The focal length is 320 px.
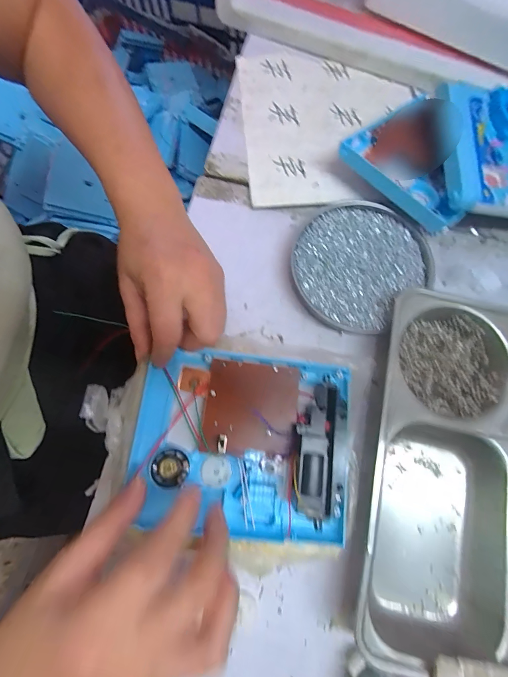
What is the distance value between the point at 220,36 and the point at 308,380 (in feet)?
3.500

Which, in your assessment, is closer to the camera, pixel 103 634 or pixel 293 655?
pixel 103 634

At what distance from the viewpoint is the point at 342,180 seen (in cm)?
34.4

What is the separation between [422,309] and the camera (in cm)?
28.4

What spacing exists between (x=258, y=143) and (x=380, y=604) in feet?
1.484

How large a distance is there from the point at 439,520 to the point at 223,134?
44.5 centimetres

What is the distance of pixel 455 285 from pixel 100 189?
637 mm

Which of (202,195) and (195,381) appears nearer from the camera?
(195,381)

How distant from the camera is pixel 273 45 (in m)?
0.405

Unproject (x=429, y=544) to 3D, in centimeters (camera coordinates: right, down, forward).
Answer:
(14.9, 17.4, 27.0)

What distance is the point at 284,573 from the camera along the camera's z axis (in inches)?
10.34

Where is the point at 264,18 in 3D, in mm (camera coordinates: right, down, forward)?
(14, -397, 389)

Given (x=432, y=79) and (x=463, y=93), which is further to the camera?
(x=432, y=79)

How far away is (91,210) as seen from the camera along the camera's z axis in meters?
0.627

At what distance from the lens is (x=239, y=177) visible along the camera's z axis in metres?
0.350

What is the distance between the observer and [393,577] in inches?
10.18

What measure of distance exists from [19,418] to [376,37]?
574mm

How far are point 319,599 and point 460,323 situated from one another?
0.866 ft

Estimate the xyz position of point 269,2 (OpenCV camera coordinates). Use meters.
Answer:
(0.019, -0.421, 0.392)

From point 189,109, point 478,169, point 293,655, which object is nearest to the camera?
point 293,655

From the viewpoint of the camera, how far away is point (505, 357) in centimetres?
27.6

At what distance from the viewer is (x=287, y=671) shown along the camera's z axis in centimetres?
24.6

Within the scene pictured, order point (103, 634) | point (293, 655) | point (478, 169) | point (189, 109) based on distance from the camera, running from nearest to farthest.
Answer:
1. point (103, 634)
2. point (293, 655)
3. point (478, 169)
4. point (189, 109)
